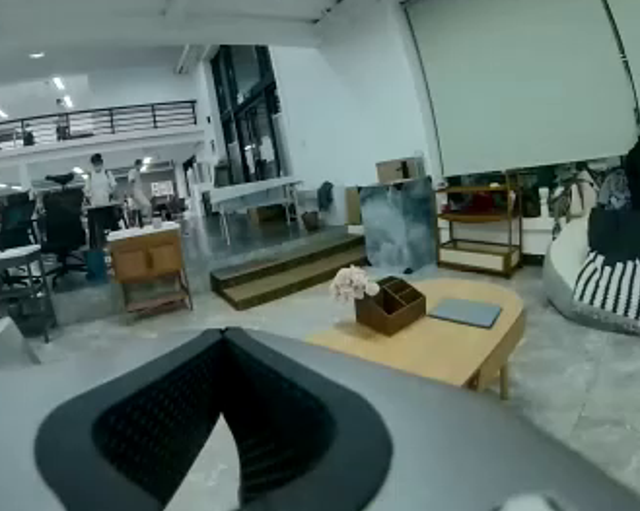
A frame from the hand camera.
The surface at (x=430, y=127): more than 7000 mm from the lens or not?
no
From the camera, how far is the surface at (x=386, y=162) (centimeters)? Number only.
303.0
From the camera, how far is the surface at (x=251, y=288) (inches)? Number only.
98.8
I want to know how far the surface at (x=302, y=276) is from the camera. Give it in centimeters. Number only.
267.1
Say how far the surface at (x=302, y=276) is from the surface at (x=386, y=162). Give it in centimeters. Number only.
146.1
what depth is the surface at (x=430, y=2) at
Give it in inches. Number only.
84.3
